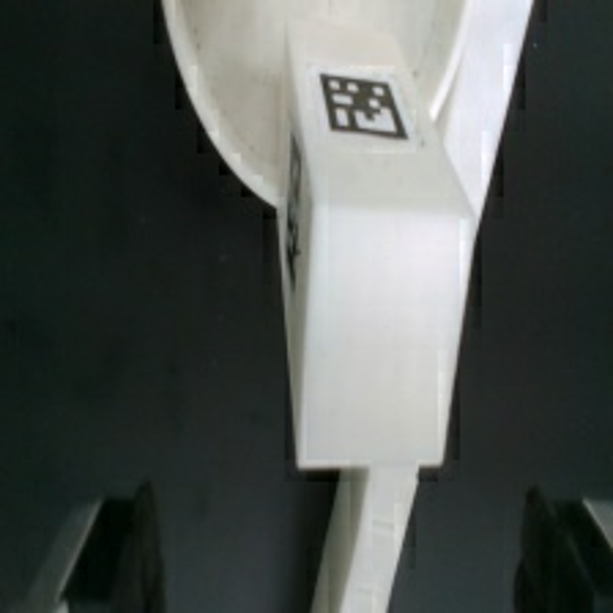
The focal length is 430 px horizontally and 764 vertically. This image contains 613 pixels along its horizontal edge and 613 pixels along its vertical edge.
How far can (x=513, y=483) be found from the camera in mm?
230

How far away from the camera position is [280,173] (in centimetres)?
14.5

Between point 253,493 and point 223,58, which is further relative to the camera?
point 253,493

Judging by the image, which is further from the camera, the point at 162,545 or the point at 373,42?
the point at 162,545

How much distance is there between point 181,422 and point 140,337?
28mm

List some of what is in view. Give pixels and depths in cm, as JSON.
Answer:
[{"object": "white stool leg", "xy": [370, 275], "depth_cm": 8.9}, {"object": "round seat", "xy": [214, 77], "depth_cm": 15.3}, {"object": "black-and-white tag", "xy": [359, 105], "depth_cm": 11.2}]

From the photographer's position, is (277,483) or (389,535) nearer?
(389,535)

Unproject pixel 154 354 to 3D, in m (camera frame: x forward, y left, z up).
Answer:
(0.183, 0.066, -0.013)

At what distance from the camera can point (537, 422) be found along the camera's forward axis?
0.732 ft

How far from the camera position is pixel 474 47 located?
0.478 feet

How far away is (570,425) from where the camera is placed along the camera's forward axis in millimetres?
227

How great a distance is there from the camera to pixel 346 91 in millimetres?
114

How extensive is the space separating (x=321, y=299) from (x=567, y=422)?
19.4cm

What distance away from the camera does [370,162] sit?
0.317ft

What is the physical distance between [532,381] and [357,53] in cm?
14.6

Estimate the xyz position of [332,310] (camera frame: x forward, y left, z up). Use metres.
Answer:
(0.089, -0.004, -0.001)

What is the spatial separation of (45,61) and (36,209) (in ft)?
0.103

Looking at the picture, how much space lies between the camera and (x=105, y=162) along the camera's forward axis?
16.4 centimetres
